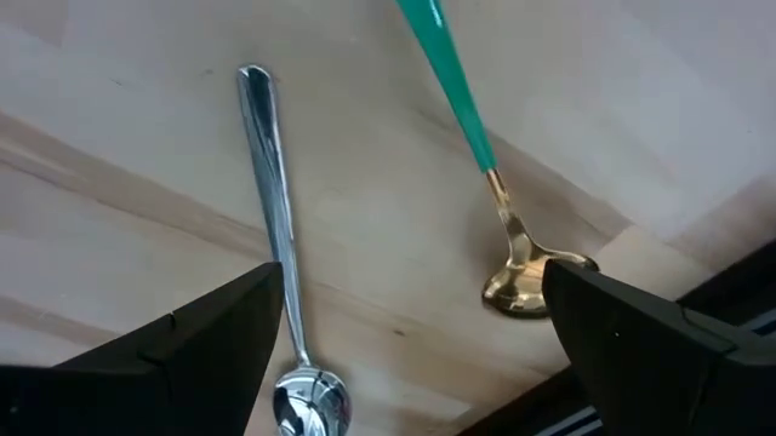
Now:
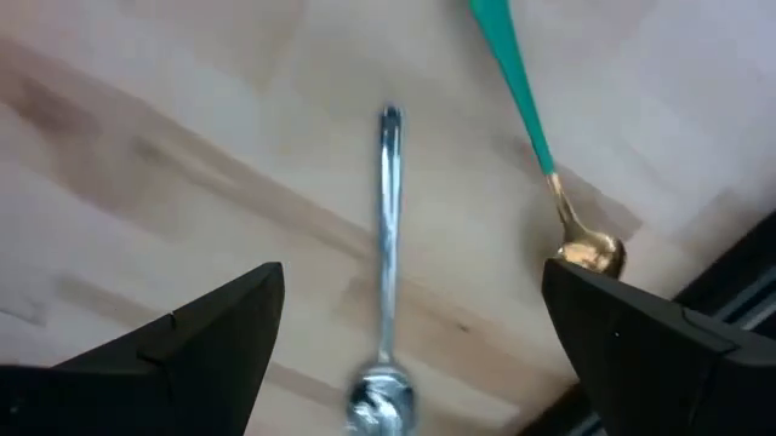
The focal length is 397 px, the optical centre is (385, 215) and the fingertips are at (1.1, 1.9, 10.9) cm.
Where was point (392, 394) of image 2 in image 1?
[315, 398]
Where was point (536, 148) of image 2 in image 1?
[470, 140]
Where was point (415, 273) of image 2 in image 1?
[330, 276]
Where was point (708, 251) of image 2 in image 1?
[721, 255]
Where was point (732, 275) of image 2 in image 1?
[746, 287]
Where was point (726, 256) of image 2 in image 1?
[741, 263]
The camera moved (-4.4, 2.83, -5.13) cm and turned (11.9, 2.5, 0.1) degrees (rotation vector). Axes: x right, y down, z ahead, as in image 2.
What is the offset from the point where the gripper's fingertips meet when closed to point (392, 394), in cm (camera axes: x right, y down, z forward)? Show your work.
In image 1: (315, 398)
Lens distortion: small
Corrected for the turn = (315, 398) rotated by (-11.9, -2.5, -0.1) degrees = (287, 513)
Disparity in y = 513 − 394 = 119 px
Pixels from centre = 513 − 215 = 298 px
Depth = (focal length × move down − pixels from centre × move ahead) / disparity = (397 × 2.83 − 298 × (-5.13)) / 119 = (1123.51 − (-1528.74)) / 119 = 2652.25 / 119 = 22.3 cm
Right of the camera = (x − centre x) × depth / focal length = (392 − 385) × 22.3 / 397 = 0.4 cm
Down from the camera = (y − centre y) × depth / focal length = (394 − 215) × 22.3 / 397 = 10.1 cm
Offset = (right, down, depth) − fingertips = (0.4, 10.1, 22.3) − (1.1, 1.9, 10.9) = (-0.7, 8.2, 11.4) cm
If I closed now, would that point be between the fingertips? no
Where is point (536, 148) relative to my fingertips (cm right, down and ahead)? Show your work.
In image 1: (470, 140)
Lens distortion: small
Corrected for the turn = (470, 140) rotated by (-11.9, -2.5, -0.1) degrees = (451, 223)
Disparity in x = 451 − 536 = -85 px
Pixels from centre = 451 − 385 = 66 px
Depth = (focal length × move right − pixels from centre × move ahead) / disparity = (397 × (-4.4) − 66 × (-5.13)) / (-85) = (-1746.8 − (-338.58)) / (-85) = -1408.22 / (-85) = 16.6 cm
Right of the camera = (x − centre x) × depth / focal length = (536 − 385) × 16.6 / 397 = 6.3 cm
Down from the camera = (y − centre y) × depth / focal length = (148 − 215) × 16.6 / 397 = -2.8 cm
Offset = (right, down, depth) − fingertips = (6.3, -2.8, 16.6) − (1.1, 1.9, 10.9) = (5.2, -4.7, 5.7) cm
If I closed now, would that point be between the fingertips? no
